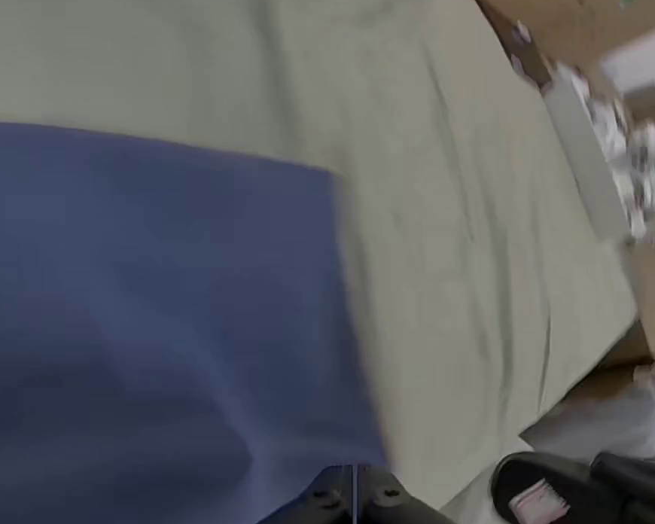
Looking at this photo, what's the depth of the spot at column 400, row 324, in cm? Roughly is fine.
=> Roughly 24cm from the viewpoint.
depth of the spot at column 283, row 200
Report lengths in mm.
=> Approximately 213mm.
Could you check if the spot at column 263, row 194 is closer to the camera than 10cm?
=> Nope
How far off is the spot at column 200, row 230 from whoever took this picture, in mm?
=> Depth: 179mm.
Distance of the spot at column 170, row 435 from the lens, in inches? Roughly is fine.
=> About 6in from the camera.
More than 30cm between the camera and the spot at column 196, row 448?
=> Nope
